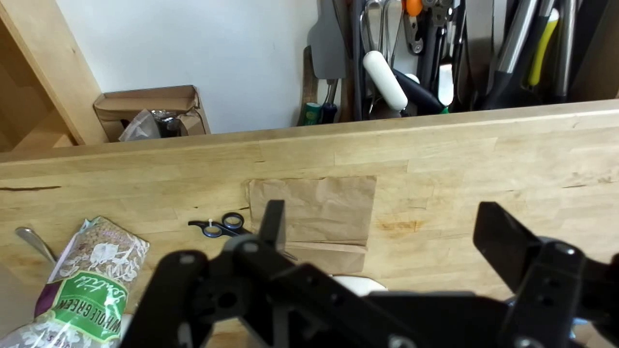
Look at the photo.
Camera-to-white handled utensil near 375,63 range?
Estimated at 50.2 centimetres.
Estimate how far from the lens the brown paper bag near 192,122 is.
55.0 centimetres from the camera.
